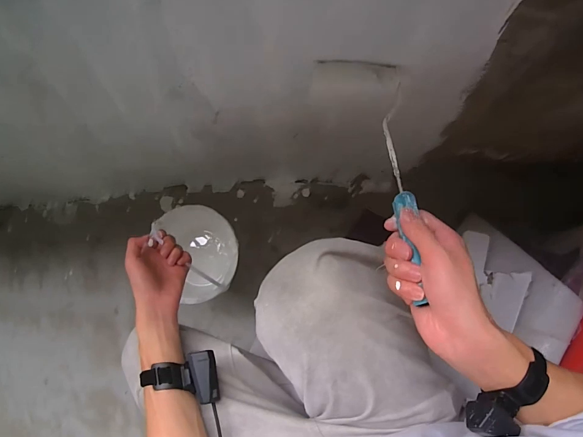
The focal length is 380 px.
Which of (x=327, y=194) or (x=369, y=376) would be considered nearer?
(x=369, y=376)

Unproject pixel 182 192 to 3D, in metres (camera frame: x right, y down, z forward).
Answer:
(-0.280, -0.068, 0.932)

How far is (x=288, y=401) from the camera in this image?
542 mm

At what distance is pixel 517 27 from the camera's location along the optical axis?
1.099ft

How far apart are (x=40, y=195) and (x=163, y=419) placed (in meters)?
0.826

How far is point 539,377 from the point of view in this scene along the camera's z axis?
10.91 inches

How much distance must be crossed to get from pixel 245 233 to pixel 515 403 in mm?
751

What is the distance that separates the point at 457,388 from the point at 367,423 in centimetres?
15.2

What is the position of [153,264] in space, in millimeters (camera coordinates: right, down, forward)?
(-205, 65, 526)

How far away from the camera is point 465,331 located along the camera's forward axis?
28.1 centimetres

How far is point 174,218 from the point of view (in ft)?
2.279

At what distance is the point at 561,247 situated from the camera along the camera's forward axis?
81.0 cm

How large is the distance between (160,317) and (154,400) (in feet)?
0.377

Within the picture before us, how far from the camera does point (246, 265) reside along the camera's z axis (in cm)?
95.2

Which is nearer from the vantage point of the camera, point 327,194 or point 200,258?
point 200,258

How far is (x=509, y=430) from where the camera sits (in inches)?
10.82

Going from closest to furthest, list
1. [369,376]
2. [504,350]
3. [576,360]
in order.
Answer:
[504,350], [369,376], [576,360]

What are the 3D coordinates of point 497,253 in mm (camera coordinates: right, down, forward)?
(467, 76, 765)

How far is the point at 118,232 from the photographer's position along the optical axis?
0.939 m

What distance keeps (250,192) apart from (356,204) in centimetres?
26.5

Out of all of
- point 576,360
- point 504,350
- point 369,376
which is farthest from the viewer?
point 576,360

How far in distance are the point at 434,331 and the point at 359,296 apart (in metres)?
0.105

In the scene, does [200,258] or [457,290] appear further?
[200,258]
